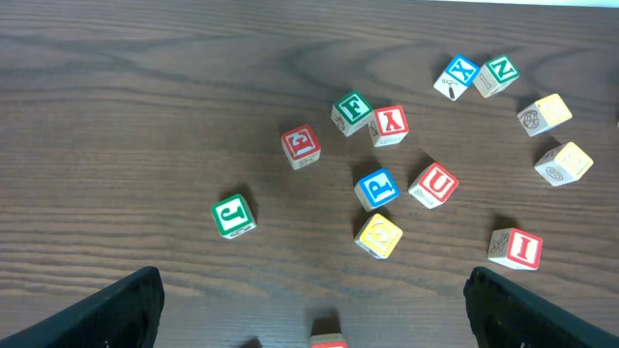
**If a text caption were centered exactly between the green-edged cube at column 230, row 212 and the block at column 515, row 250, on which side of the caption would the block at column 515, row 250 be: left or right?**
right

**Of the green-edged cube at column 230, row 212 and the block at column 515, row 250, how many sit further right in the photo than the block at column 515, row 250: one or none?**
none

